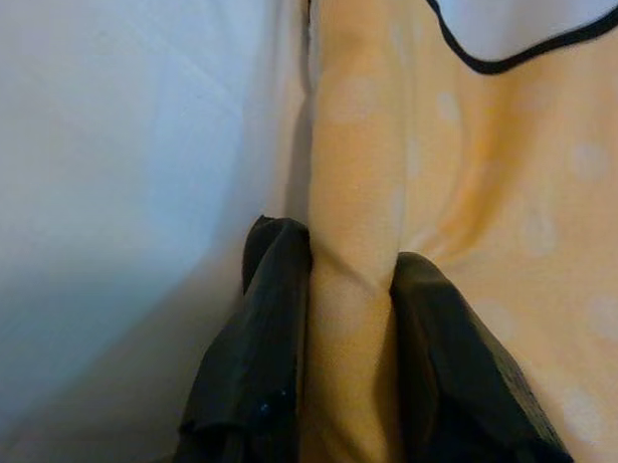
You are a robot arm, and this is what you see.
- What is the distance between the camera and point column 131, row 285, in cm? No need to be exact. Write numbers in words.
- eight centimetres
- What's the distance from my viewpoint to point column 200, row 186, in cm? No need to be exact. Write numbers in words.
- ten centimetres
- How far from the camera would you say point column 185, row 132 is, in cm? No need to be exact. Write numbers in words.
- nine centimetres
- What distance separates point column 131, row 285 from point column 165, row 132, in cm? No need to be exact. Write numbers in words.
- three centimetres
